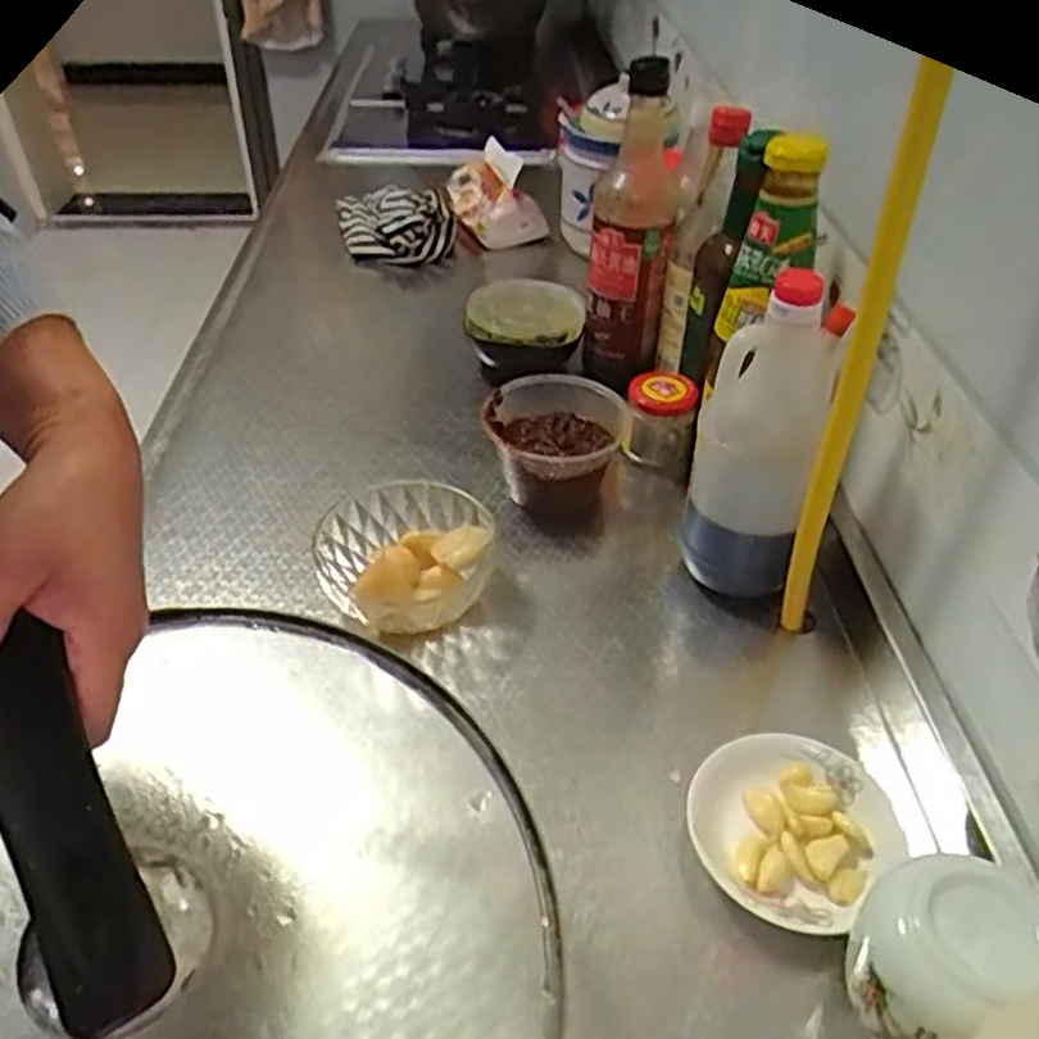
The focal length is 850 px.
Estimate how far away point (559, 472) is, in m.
0.631
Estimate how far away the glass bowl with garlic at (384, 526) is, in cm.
58.6
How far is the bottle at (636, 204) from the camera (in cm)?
71.3
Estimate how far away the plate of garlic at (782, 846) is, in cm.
45.7
